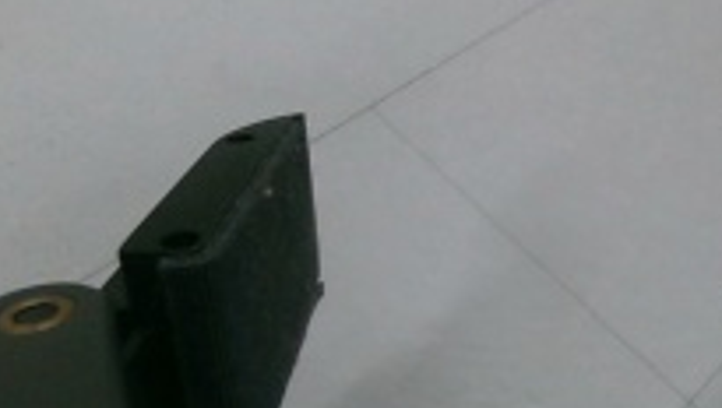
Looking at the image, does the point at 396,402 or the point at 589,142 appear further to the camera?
the point at 589,142

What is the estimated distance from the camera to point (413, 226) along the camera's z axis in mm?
157

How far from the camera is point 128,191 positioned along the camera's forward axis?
162 mm

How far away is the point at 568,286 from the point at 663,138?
0.048 meters

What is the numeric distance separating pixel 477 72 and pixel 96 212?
0.088 meters

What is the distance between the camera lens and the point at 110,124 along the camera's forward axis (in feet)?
0.563

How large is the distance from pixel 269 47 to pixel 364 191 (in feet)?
0.152

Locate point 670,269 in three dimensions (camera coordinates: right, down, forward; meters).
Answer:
(0.064, 0.013, 0.151)

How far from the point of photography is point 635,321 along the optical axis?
5.68 inches

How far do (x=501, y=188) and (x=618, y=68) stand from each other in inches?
1.92

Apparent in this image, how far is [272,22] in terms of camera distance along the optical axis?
189 millimetres

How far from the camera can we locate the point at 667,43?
187 mm

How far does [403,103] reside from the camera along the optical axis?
0.175m

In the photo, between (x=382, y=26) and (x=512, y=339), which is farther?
(x=382, y=26)

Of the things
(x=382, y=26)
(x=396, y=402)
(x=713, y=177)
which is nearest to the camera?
(x=396, y=402)

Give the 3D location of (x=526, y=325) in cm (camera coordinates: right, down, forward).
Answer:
(3.2, 2.3, 14.4)

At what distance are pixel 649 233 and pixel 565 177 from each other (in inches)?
0.87

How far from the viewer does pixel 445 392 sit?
0.449 feet

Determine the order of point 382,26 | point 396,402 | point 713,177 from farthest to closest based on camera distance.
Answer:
1. point 382,26
2. point 713,177
3. point 396,402

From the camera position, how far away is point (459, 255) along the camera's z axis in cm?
15.3

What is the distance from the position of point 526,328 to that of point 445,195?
34 mm

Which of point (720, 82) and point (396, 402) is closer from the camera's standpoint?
point (396, 402)

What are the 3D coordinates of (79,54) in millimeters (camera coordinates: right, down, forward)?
(-61, -33, 183)
